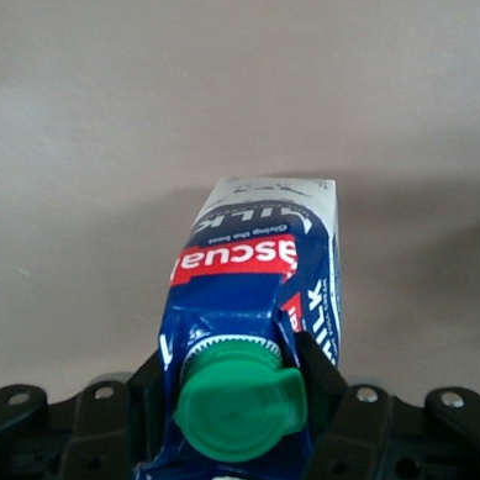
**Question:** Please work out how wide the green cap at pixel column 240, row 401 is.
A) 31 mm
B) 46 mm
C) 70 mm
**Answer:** A

